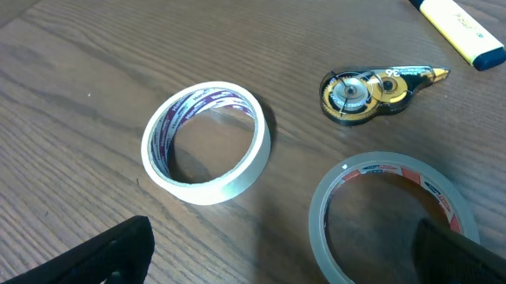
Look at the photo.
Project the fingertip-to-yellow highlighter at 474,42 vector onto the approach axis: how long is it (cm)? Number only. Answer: 15.7
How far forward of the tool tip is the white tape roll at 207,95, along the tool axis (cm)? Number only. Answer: 14.6
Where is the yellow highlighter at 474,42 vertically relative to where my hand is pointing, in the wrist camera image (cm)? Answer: 3.9 up
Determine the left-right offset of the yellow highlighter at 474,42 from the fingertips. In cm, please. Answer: 15.2 to the right
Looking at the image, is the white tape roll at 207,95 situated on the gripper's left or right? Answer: left
